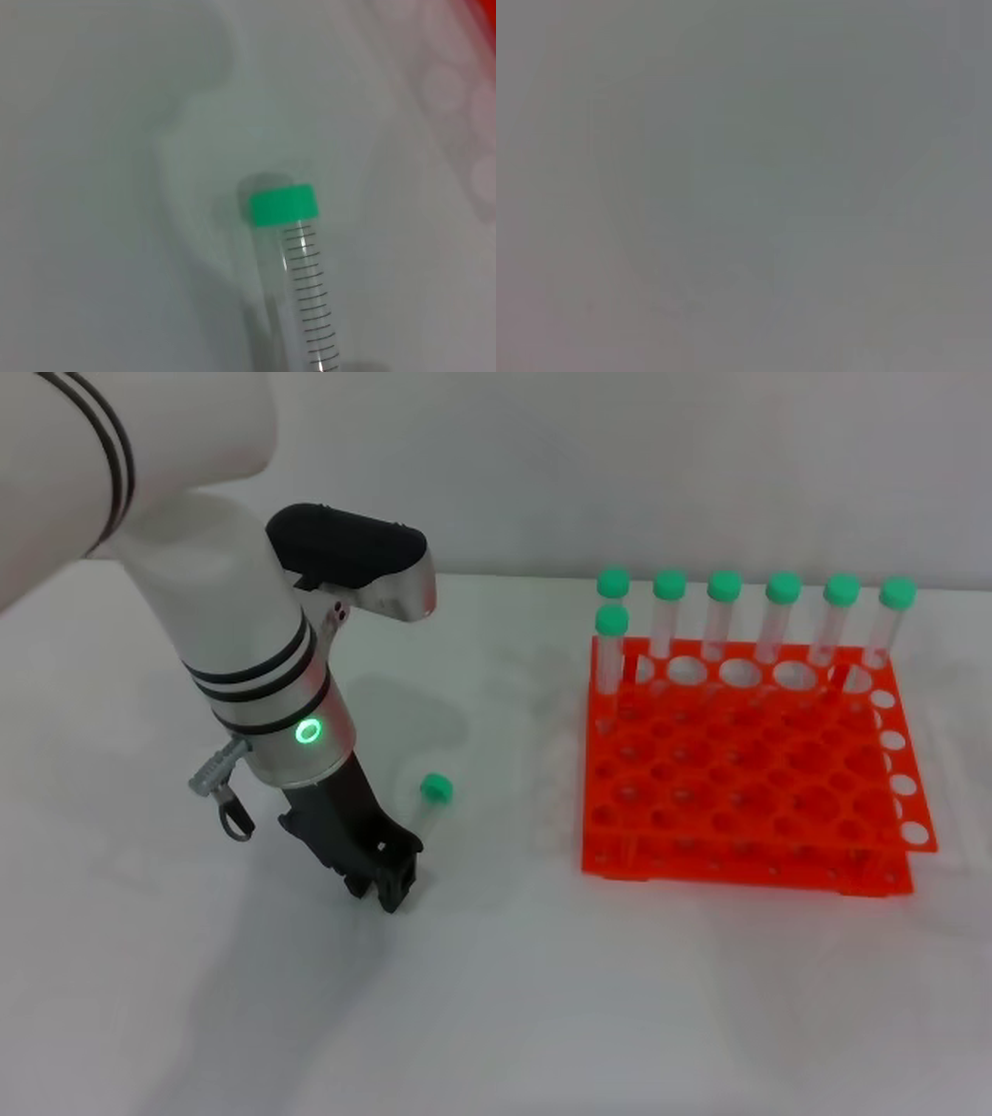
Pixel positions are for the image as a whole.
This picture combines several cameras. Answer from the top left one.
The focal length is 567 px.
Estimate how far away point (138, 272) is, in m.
0.184
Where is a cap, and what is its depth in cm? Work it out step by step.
Location: (281, 205)
Opposite edges: (248, 212), (315, 200)
Size in pixels = √((315 − 248)² + (212 − 200)²) = 68 px
Actual size ≈ 2.2 cm
Depth = focal length × actual size ÷ size in pixels = 567 × 2.2 ÷ 68 = 18.3 cm
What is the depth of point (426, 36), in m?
0.208
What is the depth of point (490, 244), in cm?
20.4
